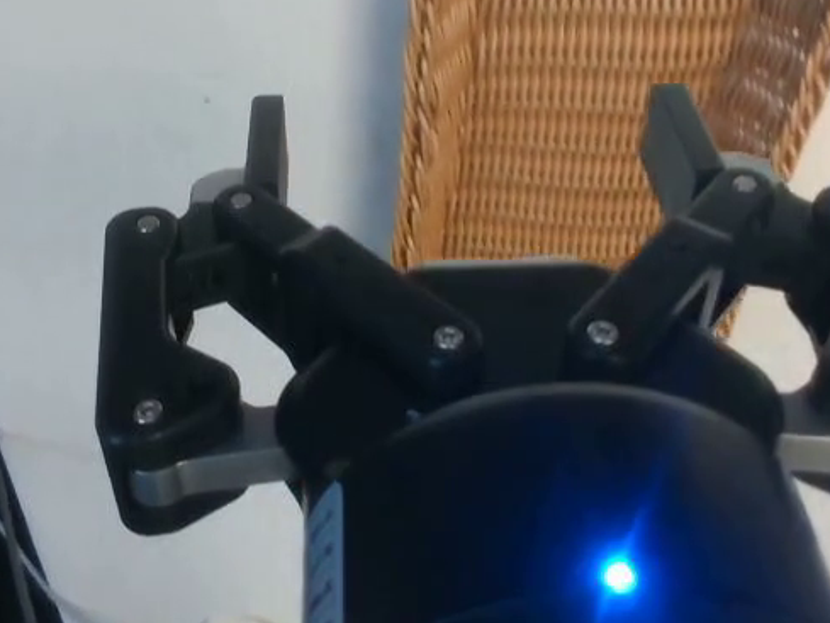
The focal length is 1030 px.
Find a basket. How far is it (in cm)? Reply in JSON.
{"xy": [552, 12], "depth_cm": 50.3}
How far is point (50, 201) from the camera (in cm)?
60.4
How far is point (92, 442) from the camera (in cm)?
74.4
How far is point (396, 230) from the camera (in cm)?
53.8
